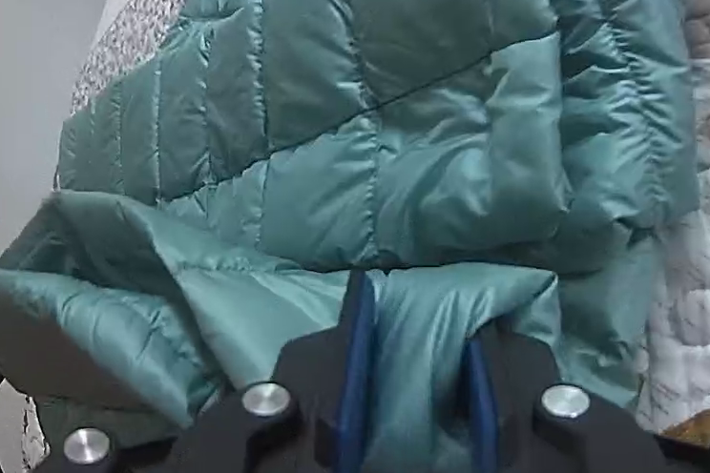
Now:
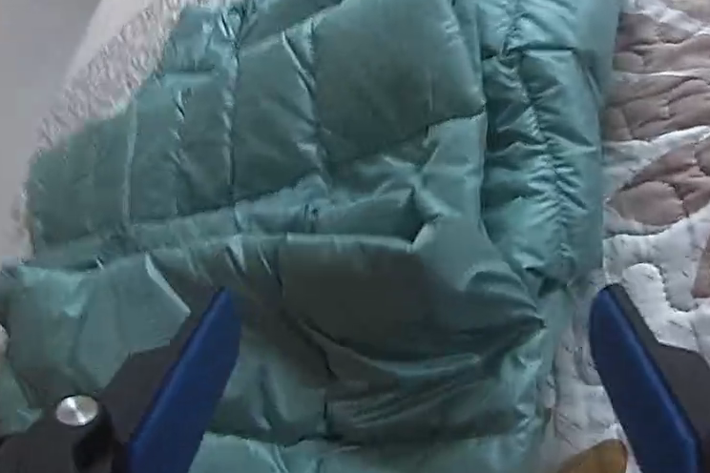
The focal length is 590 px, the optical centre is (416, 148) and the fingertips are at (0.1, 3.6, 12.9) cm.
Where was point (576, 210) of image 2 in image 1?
[669, 144]
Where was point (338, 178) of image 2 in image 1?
[387, 119]
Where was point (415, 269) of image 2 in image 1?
[487, 222]
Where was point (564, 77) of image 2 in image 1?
out of view
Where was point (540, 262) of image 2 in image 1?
[632, 210]
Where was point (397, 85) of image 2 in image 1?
[449, 6]
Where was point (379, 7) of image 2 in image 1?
out of view
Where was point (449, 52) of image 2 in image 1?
out of view
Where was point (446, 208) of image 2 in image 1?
[518, 148]
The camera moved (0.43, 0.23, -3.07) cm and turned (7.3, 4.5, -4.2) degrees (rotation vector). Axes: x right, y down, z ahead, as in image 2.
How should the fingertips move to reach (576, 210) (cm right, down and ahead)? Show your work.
In image 1: (669, 144)
Lens distortion: too large to triangulate
Depth ≈ 17.4 cm
Right of the camera ≈ 4.9 cm
Down from the camera ≈ 1.9 cm
Offset = (right, down, depth) - fingertips = (4.9, 1.9, 17.4) - (0.1, 3.6, 12.9) = (4.8, -1.7, 4.5) cm
Is that point where the fingertips would close? no
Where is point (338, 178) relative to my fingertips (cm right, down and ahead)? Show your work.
In image 1: (387, 119)
Lens distortion: small
Corrected for the turn = (387, 119) rotated by (-7.3, -4.5, 4.2) degrees = (340, 191)
Shift in y = 191 - 178 = 13 px
Pixels from centre = 191 - 148 = 43 px
Depth = (focal length × move down - pixels from centre × move ahead) / shift = (590 × 0.23 - 43 × (-3.07)) / 13 = (135.7 - (-132.01)) / 13 = 267.71 / 13 = 20.6 cm
Right of the camera = (x - centre x) × depth / focal length = (338 - 416) × 20.6 / 590 = -2.7 cm
Down from the camera = (y - centre y) × depth / focal length = (178 - 148) × 20.6 / 590 = 1.0 cm
Offset = (right, down, depth) - fingertips = (-2.7, 1.0, 20.6) - (0.1, 3.6, 12.9) = (-2.8, -2.6, 7.7) cm
Is that point where the fingertips would close? no
